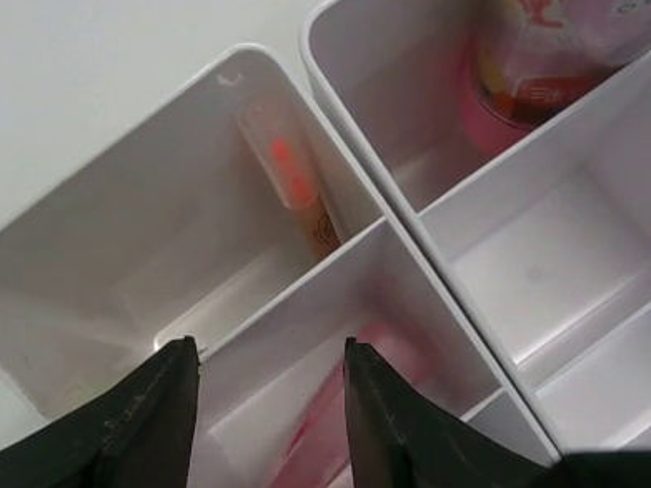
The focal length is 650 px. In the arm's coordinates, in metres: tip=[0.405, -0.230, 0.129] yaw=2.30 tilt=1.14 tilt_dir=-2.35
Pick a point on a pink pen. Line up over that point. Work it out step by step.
Pink pen: at (315, 453)
Where the gripper would land: (319, 396)
Error right in the image: about -0.002 m
Error up in the image: about -0.021 m
Image right, in the arm's axes = (cos(yaw), sin(yaw)) = (cos(2.30), sin(2.30)) = (-0.666, 0.746)
Image up, in the arm's axes = (-sin(yaw), cos(yaw)) = (-0.746, -0.666)
Move = error right * image right + error up * image up = -0.002 * (-0.666, 0.746) + (-0.021) * (-0.746, -0.666) = (0.017, 0.012) m
New position = tip + move = (0.405, -0.230) + (0.017, 0.012) = (0.422, -0.218) m
Distance to move = sqrt(0.017^2 + 0.012^2) = 0.021 m
Already lined up (within 0.02 m)? 0.021 >= 0.02, so no
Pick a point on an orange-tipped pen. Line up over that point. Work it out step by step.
Orange-tipped pen: at (288, 177)
Where the gripper would land: (319, 396)
Error right in the image: about 0.002 m
Error up in the image: about 0.053 m
Image right, in the arm's axes = (cos(yaw), sin(yaw)) = (cos(2.30), sin(2.30)) = (-0.666, 0.746)
Image up, in the arm's axes = (-sin(yaw), cos(yaw)) = (-0.746, -0.666)
Move = error right * image right + error up * image up = 0.002 * (-0.666, 0.746) + 0.053 * (-0.746, -0.666) = (-0.041, -0.034) m
New position = tip + move = (0.405, -0.230) + (-0.041, -0.034) = (0.364, -0.264) m
Distance to move = sqrt((-0.041)^2 + (-0.034)^2) = 0.053 m
Already lined up (within 0.02 m)? 0.053 >= 0.02, so no
